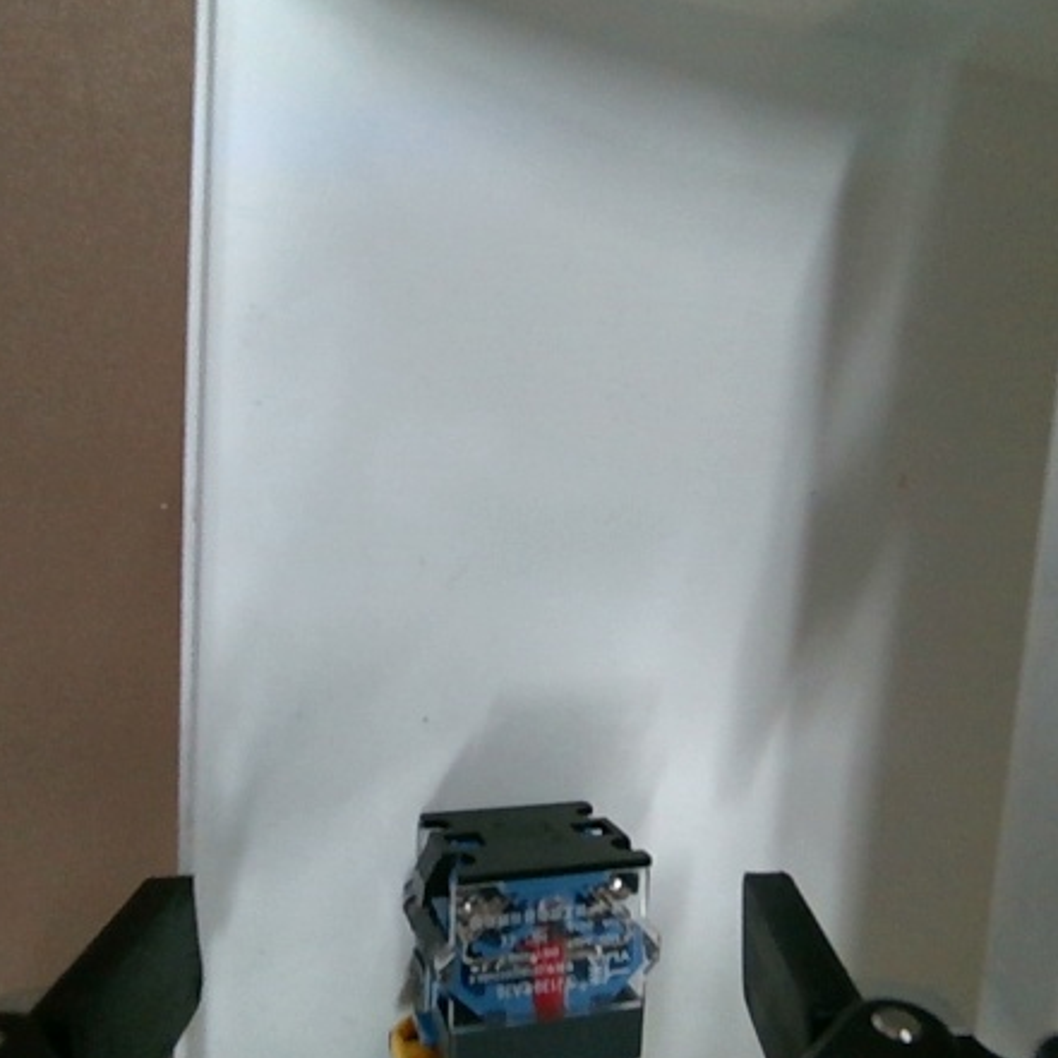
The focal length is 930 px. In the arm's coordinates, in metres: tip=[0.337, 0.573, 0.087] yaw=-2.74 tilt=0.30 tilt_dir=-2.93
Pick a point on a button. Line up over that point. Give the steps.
Button: at (526, 965)
Spot straight below the gripper: (470, 893)
Gap right in the image ≈ 0.004 m
Gap up in the image ≈ -0.001 m
Image right, in the arm's axes = (cos(yaw), sin(yaw)) = (cos(-2.74), sin(-2.74)) = (-0.920, -0.391)
Image up, in the arm's axes = (-sin(yaw), cos(yaw)) = (0.391, -0.920)
Move = gap right × image right + gap up × image up = 0.004 × (-0.920, -0.391) + (-0.001) × (0.391, -0.920) = (-0.004, -0.001) m
New position = tip + move = (0.337, 0.573) + (-0.004, -0.001) = (0.333, 0.572) m
Length of the move = √((-0.004)² + (-0.001)²) = 0.004 m
Lined up to begin with (within 0.02 m)? 0.004 < 0.02, so yes
